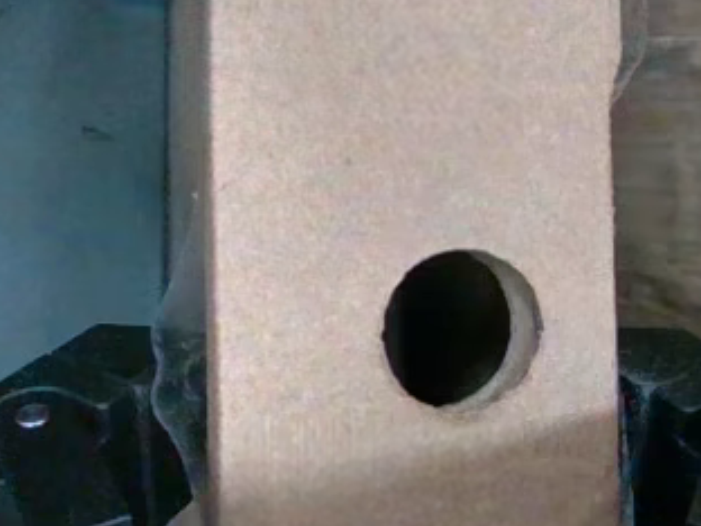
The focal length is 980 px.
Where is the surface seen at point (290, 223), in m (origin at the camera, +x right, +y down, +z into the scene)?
(-0.007, -0.005, 0.113)

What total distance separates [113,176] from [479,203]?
0.624 feet

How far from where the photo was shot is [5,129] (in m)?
0.277

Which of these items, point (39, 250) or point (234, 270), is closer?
point (234, 270)

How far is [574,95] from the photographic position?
0.120m

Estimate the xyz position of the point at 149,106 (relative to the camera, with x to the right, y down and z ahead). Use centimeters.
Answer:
(-5.9, -4.6, 28.6)

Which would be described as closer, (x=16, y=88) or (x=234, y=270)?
(x=234, y=270)

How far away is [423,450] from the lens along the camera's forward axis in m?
0.117

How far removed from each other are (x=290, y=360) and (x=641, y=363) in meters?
0.049

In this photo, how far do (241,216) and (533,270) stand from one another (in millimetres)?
36

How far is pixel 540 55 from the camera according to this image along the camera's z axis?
0.119 meters

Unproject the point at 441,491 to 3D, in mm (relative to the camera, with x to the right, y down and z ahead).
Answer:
(11, 27, 117)

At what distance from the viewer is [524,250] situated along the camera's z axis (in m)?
0.119

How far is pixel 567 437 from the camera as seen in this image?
121 millimetres

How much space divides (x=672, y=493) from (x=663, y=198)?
0.053m

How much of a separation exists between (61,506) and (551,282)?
0.062m

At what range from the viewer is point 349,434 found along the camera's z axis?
115 millimetres

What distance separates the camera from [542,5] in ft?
0.389

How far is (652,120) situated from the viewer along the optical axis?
0.518 ft

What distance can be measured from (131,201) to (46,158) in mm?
27
